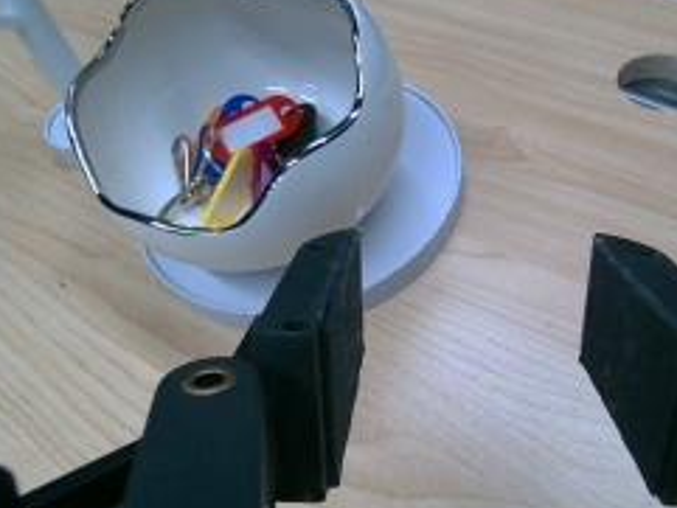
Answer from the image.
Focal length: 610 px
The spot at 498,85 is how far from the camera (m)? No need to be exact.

Approx. 0.35 metres.

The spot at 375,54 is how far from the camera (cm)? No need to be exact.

Approx. 23 centimetres.

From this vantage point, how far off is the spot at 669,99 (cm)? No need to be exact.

Approx. 33 centimetres.

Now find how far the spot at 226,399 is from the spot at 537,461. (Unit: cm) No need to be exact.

Approx. 19 centimetres.

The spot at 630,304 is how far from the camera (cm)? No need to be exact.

Approx. 8 centimetres.

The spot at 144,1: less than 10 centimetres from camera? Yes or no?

No.

